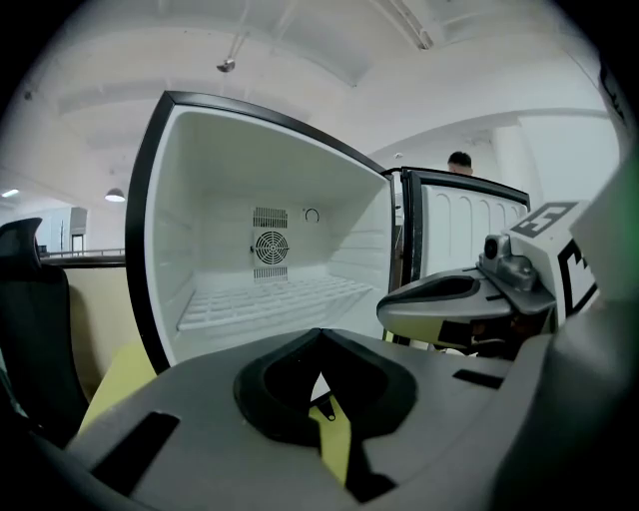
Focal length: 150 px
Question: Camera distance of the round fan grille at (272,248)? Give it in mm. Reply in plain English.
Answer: The camera is separated from the round fan grille at (272,248) by 356 millimeters.

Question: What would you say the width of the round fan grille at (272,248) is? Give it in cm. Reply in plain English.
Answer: For the round fan grille at (272,248), the width is 7.8 centimeters.

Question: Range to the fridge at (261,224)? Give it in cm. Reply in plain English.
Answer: In camera coordinates, the fridge at (261,224) has a depth of 34.1 centimeters.

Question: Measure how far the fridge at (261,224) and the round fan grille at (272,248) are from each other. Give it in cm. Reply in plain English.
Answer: The fridge at (261,224) and the round fan grille at (272,248) are 6.3 centimeters apart.

